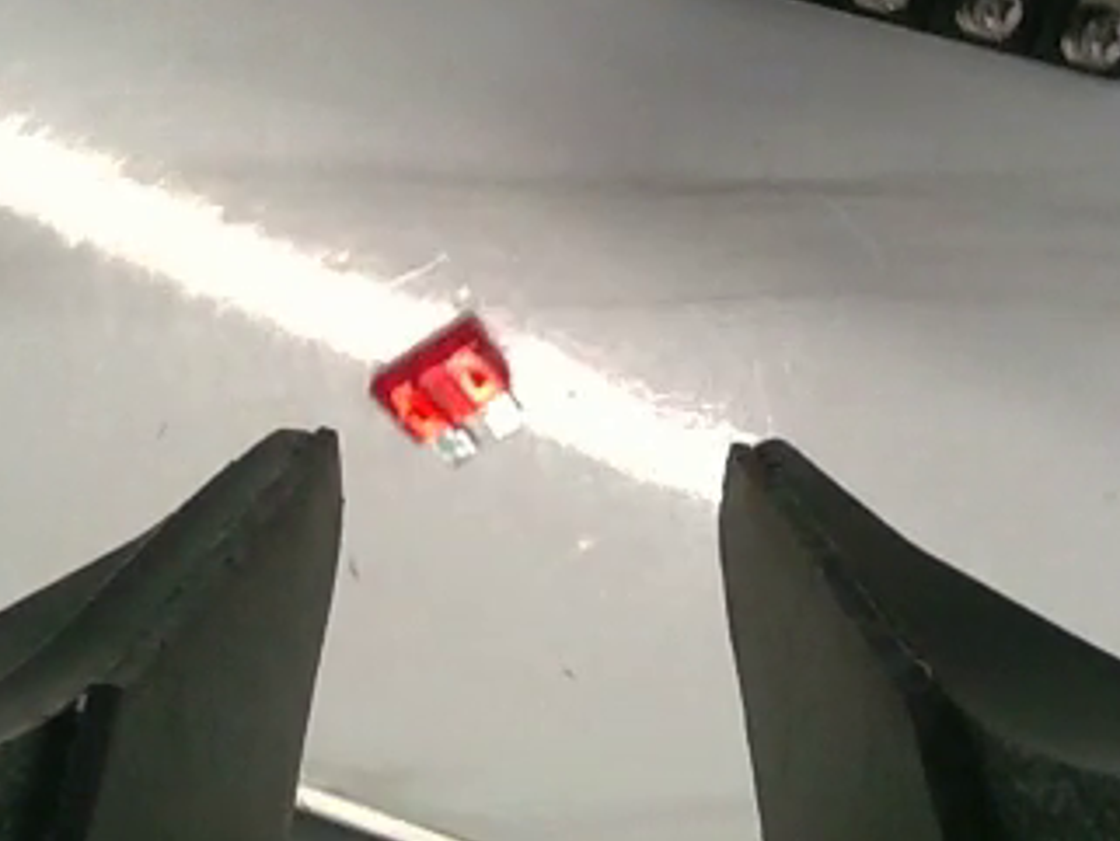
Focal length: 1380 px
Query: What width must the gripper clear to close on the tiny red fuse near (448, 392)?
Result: 1.9 cm.
